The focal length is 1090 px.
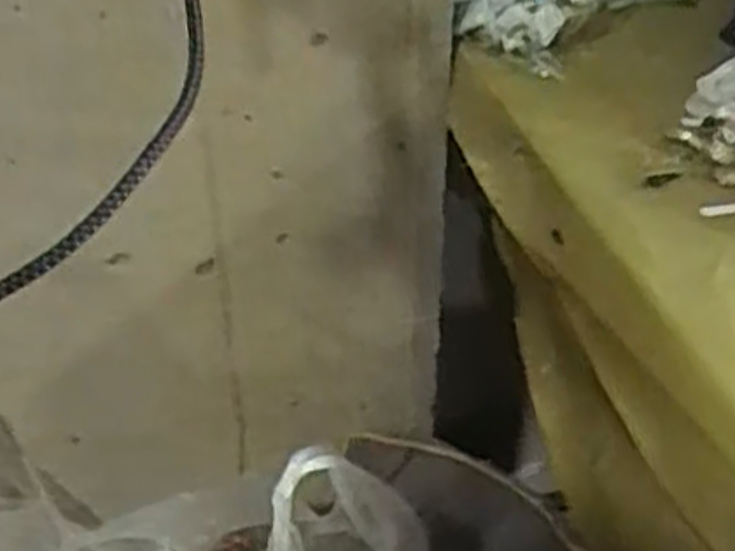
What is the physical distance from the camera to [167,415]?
0.799 metres

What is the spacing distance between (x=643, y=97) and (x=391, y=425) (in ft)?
1.115

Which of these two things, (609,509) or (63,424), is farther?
(63,424)

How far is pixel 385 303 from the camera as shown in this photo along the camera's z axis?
2.649 ft

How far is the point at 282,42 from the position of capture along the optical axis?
26.69 inches

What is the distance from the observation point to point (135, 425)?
79.6 centimetres

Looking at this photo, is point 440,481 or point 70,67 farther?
point 440,481

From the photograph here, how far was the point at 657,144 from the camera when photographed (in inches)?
24.90

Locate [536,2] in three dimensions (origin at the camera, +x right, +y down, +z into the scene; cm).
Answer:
(11.8, -19.1, 76.0)

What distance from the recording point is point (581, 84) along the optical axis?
2.310ft

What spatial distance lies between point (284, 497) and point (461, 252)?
513 millimetres

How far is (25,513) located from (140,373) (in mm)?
119

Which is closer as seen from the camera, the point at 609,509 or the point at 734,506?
the point at 734,506

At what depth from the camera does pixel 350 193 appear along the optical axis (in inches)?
29.83

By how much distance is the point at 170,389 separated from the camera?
78.5 cm

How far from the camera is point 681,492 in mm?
455

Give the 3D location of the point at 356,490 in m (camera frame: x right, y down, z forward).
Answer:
(-0.006, 0.116, 0.591)

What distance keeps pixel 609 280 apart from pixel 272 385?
1.116ft

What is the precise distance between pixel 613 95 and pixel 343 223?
205 mm

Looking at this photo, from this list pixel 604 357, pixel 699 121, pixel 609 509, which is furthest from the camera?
pixel 699 121

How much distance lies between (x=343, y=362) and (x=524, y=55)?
263 millimetres

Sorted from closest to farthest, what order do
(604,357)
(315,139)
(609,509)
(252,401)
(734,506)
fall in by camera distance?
1. (734,506)
2. (604,357)
3. (609,509)
4. (315,139)
5. (252,401)

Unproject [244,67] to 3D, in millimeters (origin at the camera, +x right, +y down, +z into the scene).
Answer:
(-72, -124, 671)
